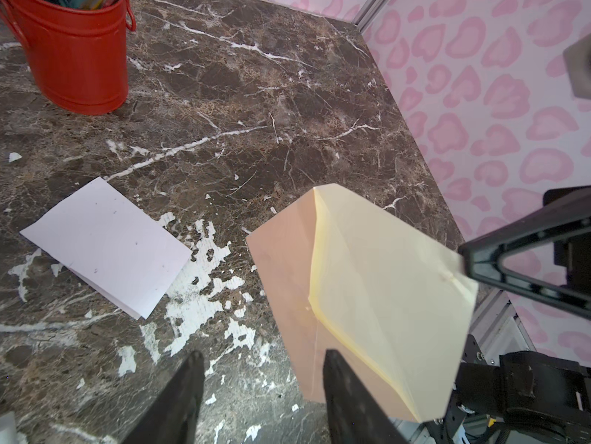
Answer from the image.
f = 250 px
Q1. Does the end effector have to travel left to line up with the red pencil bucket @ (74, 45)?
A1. Yes.

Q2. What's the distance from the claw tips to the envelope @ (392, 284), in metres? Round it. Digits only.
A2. 0.09

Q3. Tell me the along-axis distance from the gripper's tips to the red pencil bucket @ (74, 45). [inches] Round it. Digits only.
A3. 8

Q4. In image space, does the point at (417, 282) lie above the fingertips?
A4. Yes.

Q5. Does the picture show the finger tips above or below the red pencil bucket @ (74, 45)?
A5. Below.

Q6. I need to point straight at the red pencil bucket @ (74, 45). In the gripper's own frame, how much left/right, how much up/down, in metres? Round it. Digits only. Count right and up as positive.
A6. [-0.16, 0.12]

